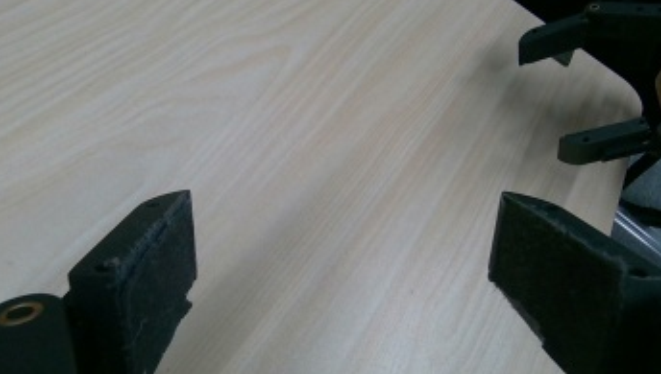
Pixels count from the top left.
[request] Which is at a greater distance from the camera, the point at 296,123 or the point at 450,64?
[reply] the point at 450,64
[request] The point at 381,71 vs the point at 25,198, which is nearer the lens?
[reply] the point at 25,198
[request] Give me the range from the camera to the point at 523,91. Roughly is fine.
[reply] approximately 32 centimeters
